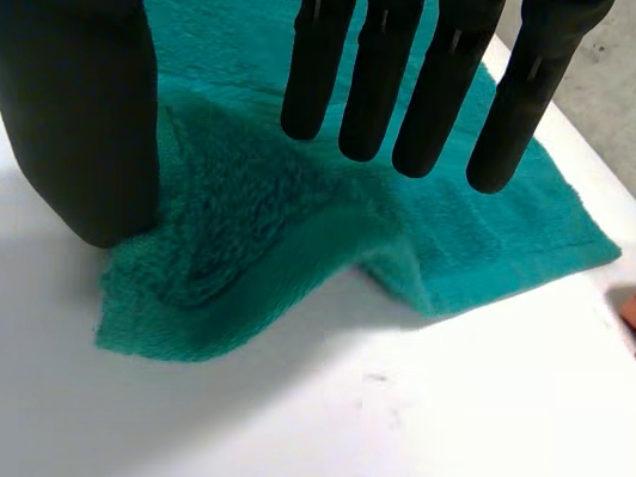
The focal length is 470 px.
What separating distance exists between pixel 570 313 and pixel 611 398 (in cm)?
4.5

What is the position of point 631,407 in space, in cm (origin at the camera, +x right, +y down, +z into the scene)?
(15.8, 8.5, 23.5)

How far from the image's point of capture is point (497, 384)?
17.9 centimetres

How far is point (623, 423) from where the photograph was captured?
0.22 metres

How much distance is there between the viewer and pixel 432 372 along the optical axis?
0.16 meters

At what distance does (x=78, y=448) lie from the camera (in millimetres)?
90

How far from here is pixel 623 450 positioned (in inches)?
8.17

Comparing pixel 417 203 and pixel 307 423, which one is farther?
pixel 417 203

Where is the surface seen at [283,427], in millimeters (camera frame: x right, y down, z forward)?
(-8, 47, 117)

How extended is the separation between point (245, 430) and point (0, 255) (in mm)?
67

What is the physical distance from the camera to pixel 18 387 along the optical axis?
89 mm

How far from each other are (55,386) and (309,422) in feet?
0.20

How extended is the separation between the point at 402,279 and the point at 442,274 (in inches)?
1.21

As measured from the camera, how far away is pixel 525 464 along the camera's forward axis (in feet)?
0.53

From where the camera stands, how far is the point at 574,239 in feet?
1.00

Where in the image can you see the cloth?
[251, 249]

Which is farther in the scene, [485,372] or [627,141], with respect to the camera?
[627,141]
